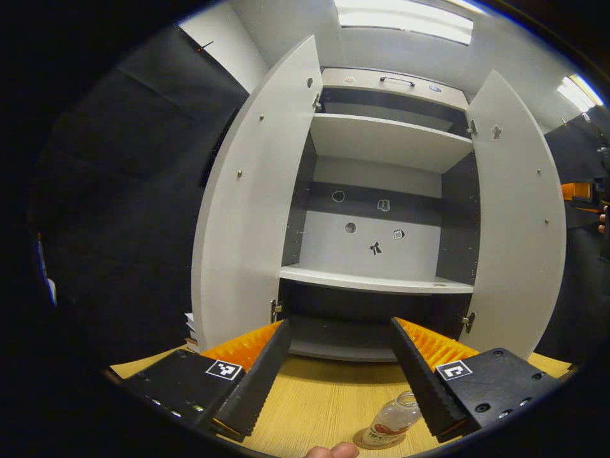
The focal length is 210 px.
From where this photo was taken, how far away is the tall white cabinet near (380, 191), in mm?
about 662 mm
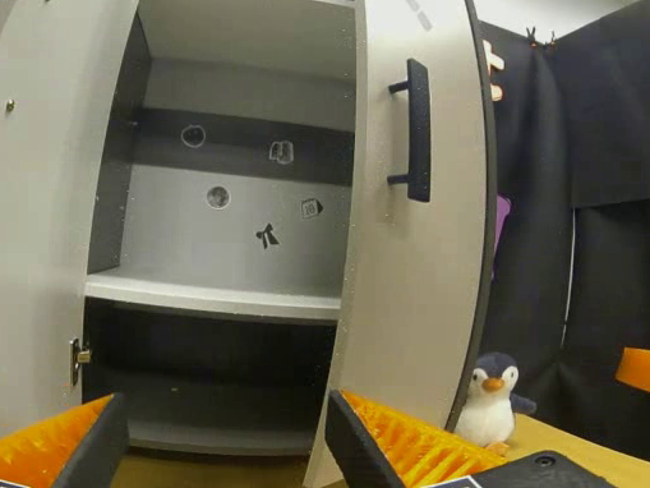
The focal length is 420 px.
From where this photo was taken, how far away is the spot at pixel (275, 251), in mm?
about 718 mm
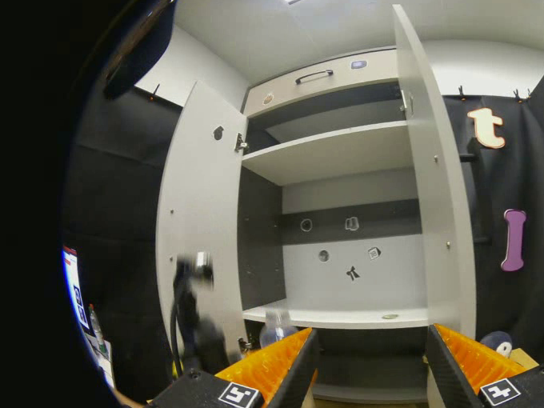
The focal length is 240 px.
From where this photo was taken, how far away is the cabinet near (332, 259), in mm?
about 755 mm
